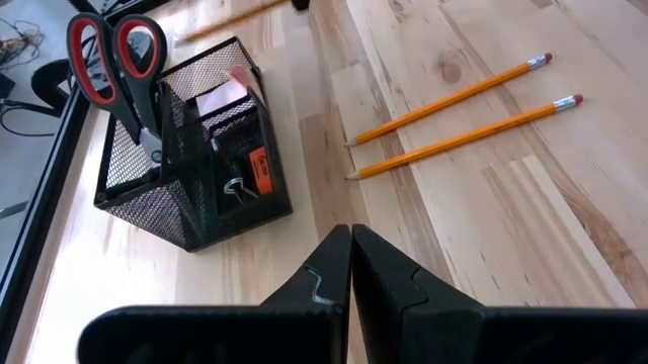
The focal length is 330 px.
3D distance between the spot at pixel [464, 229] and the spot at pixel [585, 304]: 3.1 in
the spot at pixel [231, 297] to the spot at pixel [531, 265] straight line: 8.7 in
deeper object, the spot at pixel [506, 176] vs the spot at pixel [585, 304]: the spot at pixel [506, 176]
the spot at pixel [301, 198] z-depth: 11.5 in
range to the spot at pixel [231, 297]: 10.5 in
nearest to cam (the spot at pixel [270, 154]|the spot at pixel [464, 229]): the spot at pixel [464, 229]
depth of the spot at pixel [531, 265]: 8.3 in
